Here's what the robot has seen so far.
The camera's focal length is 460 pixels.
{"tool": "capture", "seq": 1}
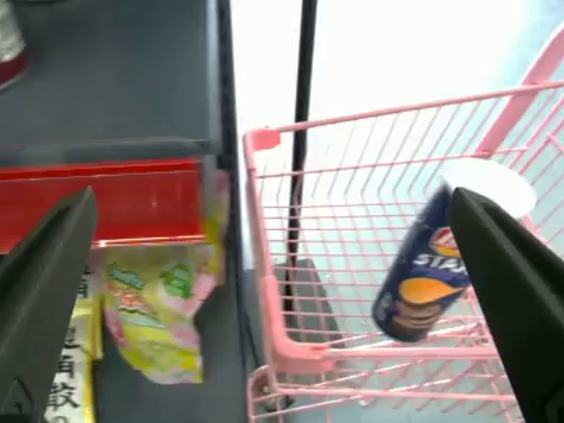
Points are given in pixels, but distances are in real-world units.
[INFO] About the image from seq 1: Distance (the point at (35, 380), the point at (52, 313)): 0.6 inches.
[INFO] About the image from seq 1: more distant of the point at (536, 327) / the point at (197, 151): The point at (197, 151).
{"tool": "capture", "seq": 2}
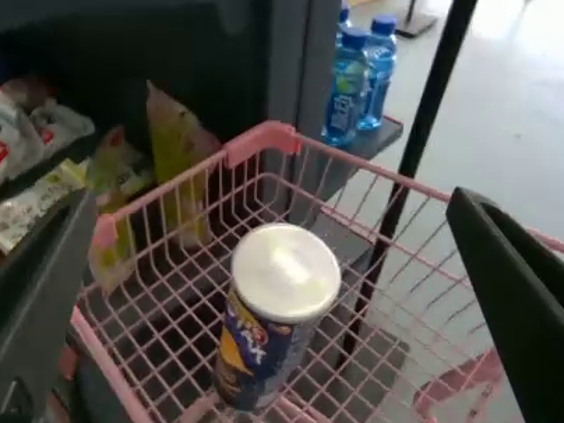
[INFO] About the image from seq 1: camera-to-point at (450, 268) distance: 16.2 inches.
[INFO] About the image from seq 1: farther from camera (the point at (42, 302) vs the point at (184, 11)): The point at (184, 11).
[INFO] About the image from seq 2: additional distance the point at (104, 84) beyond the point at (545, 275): 24.3 inches.
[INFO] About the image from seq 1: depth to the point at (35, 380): 3.3 inches.
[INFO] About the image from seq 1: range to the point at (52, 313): 3.7 inches.
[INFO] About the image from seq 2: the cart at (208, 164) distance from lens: 18.4 inches.
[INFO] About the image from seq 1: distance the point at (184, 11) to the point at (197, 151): 5.7 inches.
